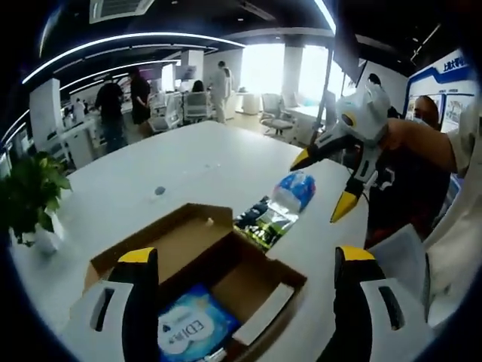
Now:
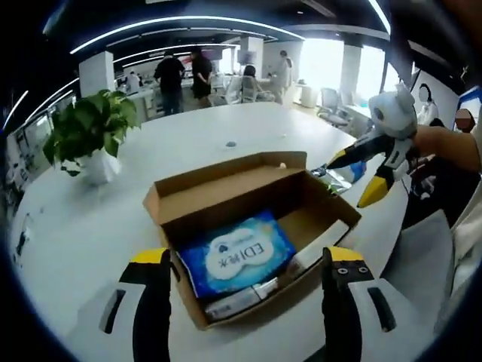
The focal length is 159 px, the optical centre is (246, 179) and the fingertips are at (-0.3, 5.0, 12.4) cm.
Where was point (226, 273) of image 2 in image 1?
[176, 348]
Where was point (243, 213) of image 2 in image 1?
[176, 291]
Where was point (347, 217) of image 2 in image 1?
[291, 278]
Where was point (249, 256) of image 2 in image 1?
[191, 334]
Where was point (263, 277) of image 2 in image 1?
[210, 351]
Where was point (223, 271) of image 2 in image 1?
[173, 347]
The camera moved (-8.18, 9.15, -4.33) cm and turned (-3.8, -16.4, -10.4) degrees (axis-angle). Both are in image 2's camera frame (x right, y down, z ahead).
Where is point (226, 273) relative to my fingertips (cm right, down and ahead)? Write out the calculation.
In image 1: (176, 348)
Lens distortion: too large to triangulate
Estimated depth: about 20.5 cm
Right of the camera: about -3.0 cm
Down from the camera: about 13.8 cm
Offset = (right, down, depth) - fingertips = (-3.0, 13.8, 20.5) - (-0.3, 5.0, 12.4) = (-2.7, 8.8, 8.1) cm
Between the fingers? no
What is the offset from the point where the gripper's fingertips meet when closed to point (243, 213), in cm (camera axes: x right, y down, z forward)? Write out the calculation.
In image 1: (176, 291)
Lens distortion: too large to triangulate
Estimated depth: about 27.8 cm
Right of the camera = (x - centre x) * depth / focal length = (243 - 246) * 27.8 / 159 = -0.5 cm
Down from the camera = (y - centre y) * depth / focal length = (213 - 179) * 27.8 / 159 = 5.9 cm
Offset = (right, down, depth) - fingertips = (-0.5, 5.9, 27.8) - (-0.3, 5.0, 12.4) = (-0.2, 0.9, 15.4) cm
Between the fingers? no
